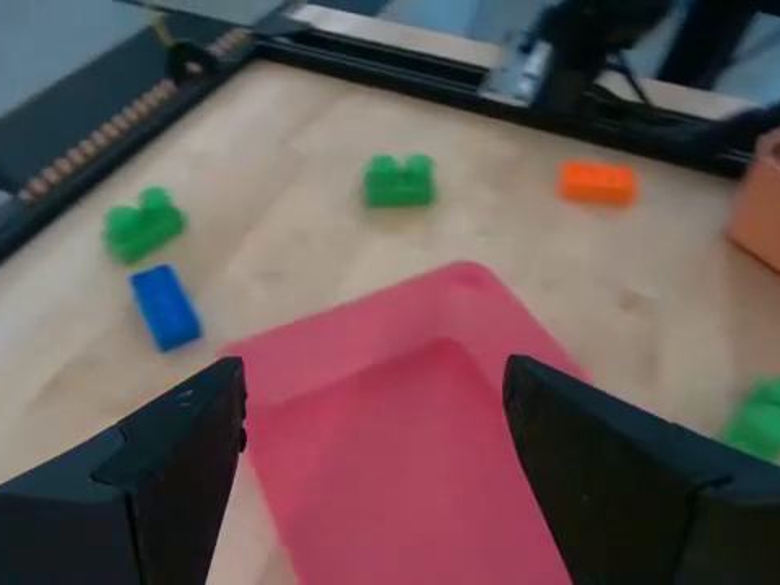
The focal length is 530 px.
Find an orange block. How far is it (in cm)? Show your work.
Pixel: (592, 184)
Endpoints: (562, 179), (636, 187)
Apparent span = √((636 - 562)² + (187 - 179)²) = 74 px
Actual span ≈ 6.5 cm
Distance from the camera = focal length × actual span / apparent span = 530 × 6.5 / 74 = 46.6 cm
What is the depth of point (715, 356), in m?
0.375
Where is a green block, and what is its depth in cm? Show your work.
Pixel: (142, 226)
Endpoints: (106, 246), (172, 205)
Apparent span = √((172 - 106)² + (246 - 205)²) = 78 px
Actual span ≈ 6.1 cm
Distance from the camera = focal length × actual span / apparent span = 530 × 6.1 / 78 = 41.4 cm
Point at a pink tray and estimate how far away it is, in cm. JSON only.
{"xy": [402, 501], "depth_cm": 30.3}
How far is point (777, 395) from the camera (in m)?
0.314
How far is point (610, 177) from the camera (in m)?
0.480
